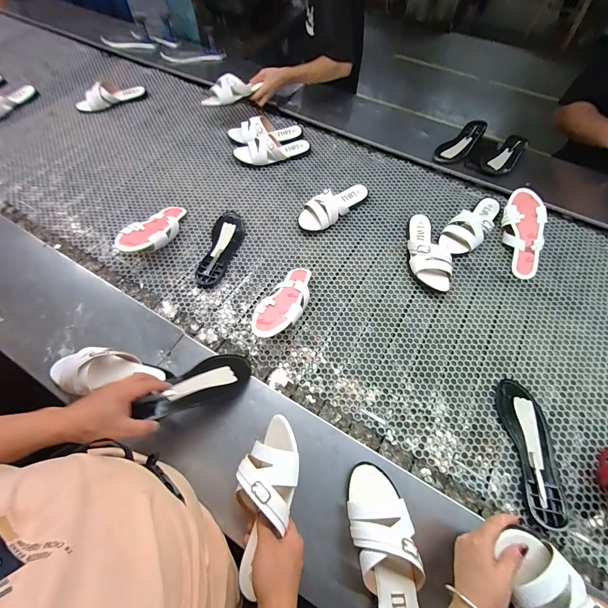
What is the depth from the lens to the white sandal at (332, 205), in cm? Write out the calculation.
Opposite edges: (302, 229), (362, 185)
Physical span parallel to the image plane ≈ 21.3 cm
Apparent span = √((362 - 302)² + (229 - 185)²) = 74 px
Focal length ≈ 300 px
Depth = focal length × physical span / apparent span = 300 × 21.3 / 74 = 86.4 cm
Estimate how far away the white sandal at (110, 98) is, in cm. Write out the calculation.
Opposite edges: (76, 108), (143, 86)
Physical span parallel to the image plane ≈ 26.2 cm
Apparent span = √((143 - 76)² + (108 - 86)²) = 71 px
Depth = focal length × physical span / apparent span = 300 × 26.2 / 71 = 110.7 cm
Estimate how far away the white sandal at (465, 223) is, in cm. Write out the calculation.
Opposite edges: (493, 198), (450, 253)
Physical span parallel to the image plane ≈ 19.3 cm
Apparent span = √((493 - 450)² + (253 - 198)²) = 70 px
Depth = focal length × physical span / apparent span = 300 × 19.3 / 70 = 82.7 cm
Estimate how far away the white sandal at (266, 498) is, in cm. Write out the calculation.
Opposite edges: (255, 441), (255, 601)
Physical span parallel to the image plane ≈ 25.1 cm
Apparent span = 601 - 441 = 160 px
Depth = focal length × physical span / apparent span = 300 × 25.1 / 160 = 47.1 cm
